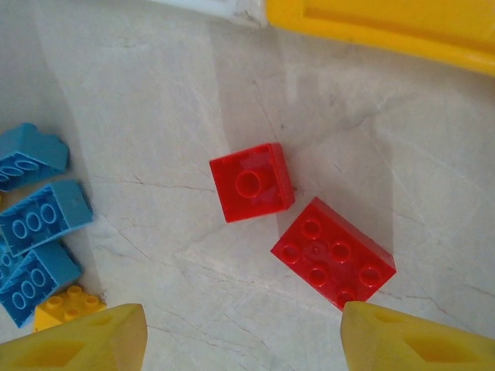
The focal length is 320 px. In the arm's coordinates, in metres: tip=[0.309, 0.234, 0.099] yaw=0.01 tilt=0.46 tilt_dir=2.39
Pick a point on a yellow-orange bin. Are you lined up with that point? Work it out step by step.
Yellow-orange bin: at (389, 25)
Going straight down, the gripper lands at: (286, 254)
Error right in the image ≈ 0.038 m
Error up in the image ≈ 0.091 m
Image right, in the arm's axes = (cos(yaw), sin(yaw)) = (cos(0.01), sin(0.01)) = (1.000, 0.010)
Image up, in the arm's axes = (-sin(yaw), cos(yaw)) = (-0.010, 1.000)
Move = error right × image right + error up × image up = 0.038 × (1.000, 0.010) + 0.091 × (-0.010, 1.000) = (0.037, 0.091) m
Goal = tip + move = (0.309, 0.234) + (0.037, 0.091) = (0.346, 0.325) m
Distance to move = √(0.037² + 0.091²) = 0.098 m
Lined up (within 0.02 m)? 0.098 ≥ 0.02, so no
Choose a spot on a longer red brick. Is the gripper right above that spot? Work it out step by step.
Longer red brick: at (333, 252)
Going straight down, the gripper lands at: (286, 254)
Error right in the image ≈ 0.021 m
Error up in the image ≈ 0.003 m
Image right, in the arm's axes = (cos(yaw), sin(yaw)) = (cos(0.01), sin(0.01)) = (1.000, 0.010)
Image up, in the arm's axes = (-sin(yaw), cos(yaw)) = (-0.010, 1.000)
Move = error right × image right + error up × image up = 0.021 × (1.000, 0.010) + 0.003 × (-0.010, 1.000) = (0.021, 0.003) m
Goal = tip + move = (0.309, 0.234) + (0.021, 0.003) = (0.330, 0.237) m
Distance to move = √(0.021² + 0.003²) = 0.021 m
Lined up (within 0.02 m)? 0.021 ≥ 0.02, so no
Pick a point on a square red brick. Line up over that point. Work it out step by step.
Square red brick: at (252, 182)
Going straight down, the gripper lands at: (286, 254)
Error right in the image ≈ -0.017 m
Error up in the image ≈ 0.033 m
Image right, in the arm's axes = (cos(yaw), sin(yaw)) = (cos(0.01), sin(0.01)) = (1.000, 0.010)
Image up, in the arm's axes = (-sin(yaw), cos(yaw)) = (-0.010, 1.000)
Move = error right × image right + error up × image up = -0.017 × (1.000, 0.010) + 0.033 × (-0.010, 1.000) = (-0.017, 0.033) m
Goal = tip + move = (0.309, 0.234) + (-0.017, 0.033) = (0.292, 0.267) m
Distance to move = √((-0.017)² + 0.033²) = 0.037 m
Lined up to begin with (within 0.02 m)? 0.037 ≥ 0.02, so no
